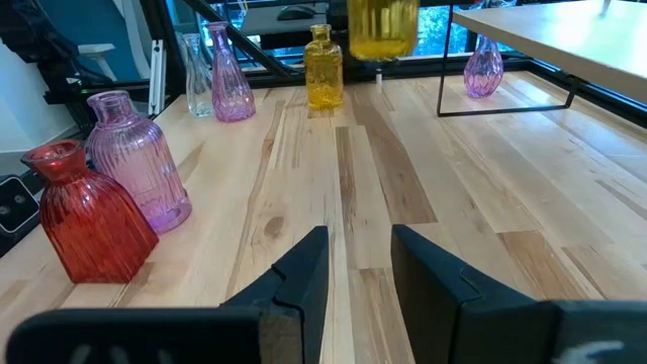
(1) In this picture, how far from the camera is point x=430, y=276? Round it. Say it as you would aloud.
Solution: Seven centimetres
(2) Camera distance of point x=440, y=93? Round it. Say it as you would aloud.
Solution: Fifty-one centimetres
(3) How far away from the viewer does point x=539, y=133 sit? Round it. Say it as you would aloud.
Solution: Forty-four centimetres
(4) For this image, determine the depth of point x=41, y=62. Round it. Say it as you would aloud.
Solution: Sixty-seven centimetres
(5) From where this photo was taken, how far away is point x=67, y=172? Round it. Say it as you would aloud.
Solution: Twenty-three centimetres
